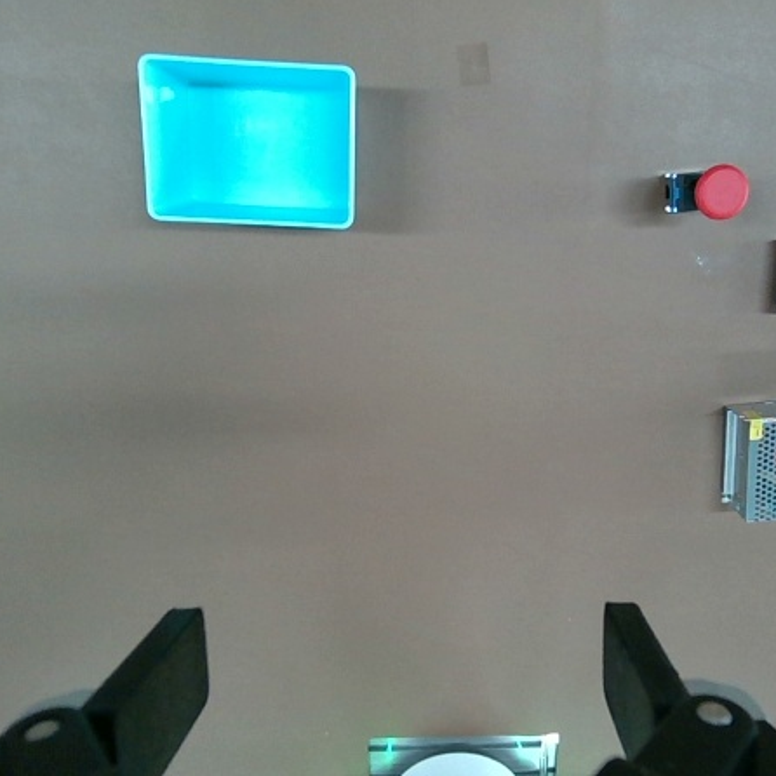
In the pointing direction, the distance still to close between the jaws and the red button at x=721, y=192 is 0.332 m.
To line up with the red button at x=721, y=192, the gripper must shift right.
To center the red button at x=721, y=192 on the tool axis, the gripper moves 0.203 m to the right and 0.158 m up.
